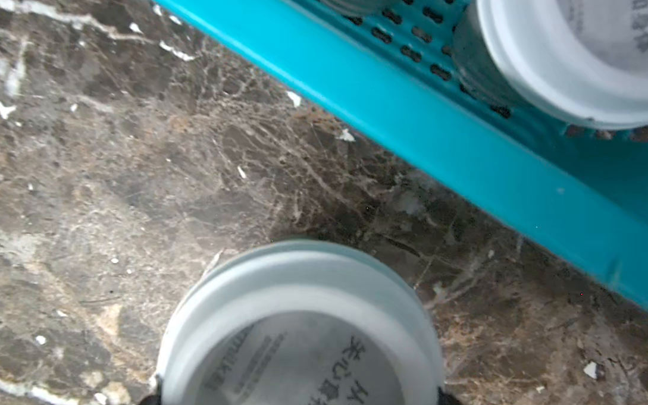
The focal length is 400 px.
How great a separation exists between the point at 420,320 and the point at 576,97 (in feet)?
0.23

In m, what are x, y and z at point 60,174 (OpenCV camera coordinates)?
(-0.127, -0.013, 0.182)

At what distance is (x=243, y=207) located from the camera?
0.19 metres

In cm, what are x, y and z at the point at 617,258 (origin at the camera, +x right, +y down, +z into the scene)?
(5.5, 1.0, 8.2)

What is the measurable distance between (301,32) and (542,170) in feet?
0.17

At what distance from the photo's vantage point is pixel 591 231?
0.08 metres

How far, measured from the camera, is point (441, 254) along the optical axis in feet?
0.62

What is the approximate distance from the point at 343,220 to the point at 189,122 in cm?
8.4

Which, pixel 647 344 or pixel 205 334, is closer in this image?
pixel 205 334

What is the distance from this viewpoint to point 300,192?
0.19 metres

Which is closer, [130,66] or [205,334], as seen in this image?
[205,334]

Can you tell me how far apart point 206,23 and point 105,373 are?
180mm

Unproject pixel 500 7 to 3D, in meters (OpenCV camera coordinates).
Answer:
(0.047, -0.049, 0.109)

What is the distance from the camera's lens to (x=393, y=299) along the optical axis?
3.65 inches

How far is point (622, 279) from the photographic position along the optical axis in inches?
3.23

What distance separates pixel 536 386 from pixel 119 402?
0.646 feet

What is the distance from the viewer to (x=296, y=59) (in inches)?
3.02

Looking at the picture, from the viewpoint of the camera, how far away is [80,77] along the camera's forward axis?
0.585ft

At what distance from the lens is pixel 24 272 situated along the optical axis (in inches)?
7.32

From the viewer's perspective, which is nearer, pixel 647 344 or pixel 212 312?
pixel 212 312

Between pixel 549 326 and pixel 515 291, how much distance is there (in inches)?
0.84
